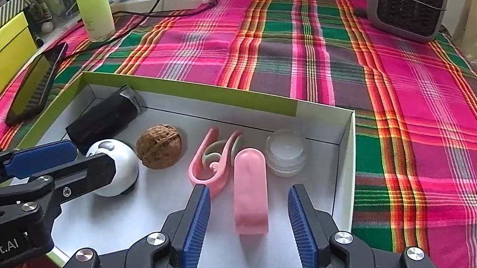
In the real world, the longest dimension of the pink clip located at (249, 183) is about 48 mm.
To fit around the pink clip located at (249, 183), the fingers should spread 17 mm.
The image puts the pink clip located at (249, 183) at a depth of 130 mm.
